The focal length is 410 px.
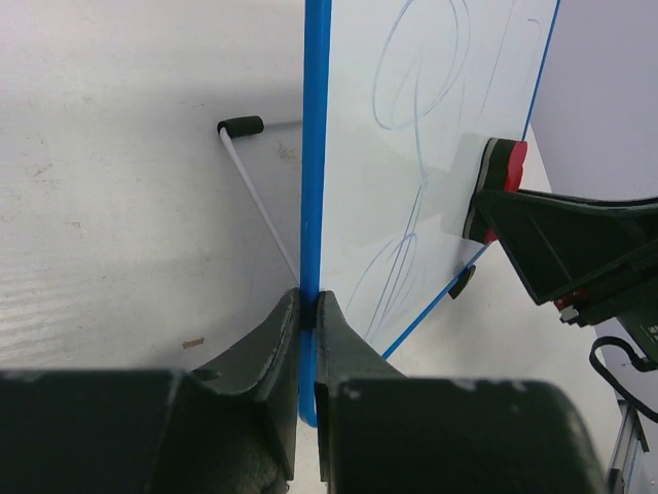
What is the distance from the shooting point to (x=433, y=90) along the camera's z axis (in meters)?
0.167

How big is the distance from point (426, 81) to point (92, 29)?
6.16 inches

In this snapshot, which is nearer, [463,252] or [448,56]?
[448,56]

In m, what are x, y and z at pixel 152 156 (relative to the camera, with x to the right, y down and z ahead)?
(-0.084, -0.046, 0.194)

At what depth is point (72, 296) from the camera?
157 millimetres

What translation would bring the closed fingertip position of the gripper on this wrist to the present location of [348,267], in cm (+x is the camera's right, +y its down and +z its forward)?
(1.3, -1.1, 0.4)

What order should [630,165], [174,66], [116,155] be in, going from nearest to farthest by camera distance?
[116,155]
[174,66]
[630,165]

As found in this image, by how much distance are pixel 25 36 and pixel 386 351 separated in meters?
0.221

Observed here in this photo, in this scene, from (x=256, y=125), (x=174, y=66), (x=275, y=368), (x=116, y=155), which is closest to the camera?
(x=275, y=368)

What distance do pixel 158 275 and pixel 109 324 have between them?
0.098 ft

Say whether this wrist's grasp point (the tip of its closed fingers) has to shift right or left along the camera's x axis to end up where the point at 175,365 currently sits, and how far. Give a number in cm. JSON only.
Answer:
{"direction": "left", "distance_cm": 6.2}

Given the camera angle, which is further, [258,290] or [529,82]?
[529,82]

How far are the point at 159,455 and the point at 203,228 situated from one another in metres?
0.183

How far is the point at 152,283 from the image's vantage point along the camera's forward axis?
180mm

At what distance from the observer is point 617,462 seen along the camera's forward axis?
1.999 ft

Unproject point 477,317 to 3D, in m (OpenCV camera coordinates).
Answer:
(0.147, 0.064, 0.393)

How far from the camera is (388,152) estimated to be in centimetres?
15.3

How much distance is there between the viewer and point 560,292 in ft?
0.767

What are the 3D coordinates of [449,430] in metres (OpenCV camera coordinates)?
(0.010, 0.014, 0.032)

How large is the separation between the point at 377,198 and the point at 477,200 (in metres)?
0.135

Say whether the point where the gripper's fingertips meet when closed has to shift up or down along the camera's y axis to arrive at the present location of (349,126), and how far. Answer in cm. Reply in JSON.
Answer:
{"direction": "up", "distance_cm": 5.6}

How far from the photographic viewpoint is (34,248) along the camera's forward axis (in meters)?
0.151

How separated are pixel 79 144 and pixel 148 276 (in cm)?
6.3

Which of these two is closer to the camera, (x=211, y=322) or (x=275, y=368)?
(x=275, y=368)

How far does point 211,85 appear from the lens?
0.228 m

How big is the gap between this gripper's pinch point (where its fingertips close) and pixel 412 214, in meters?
0.071

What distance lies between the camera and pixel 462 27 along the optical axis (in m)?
0.172
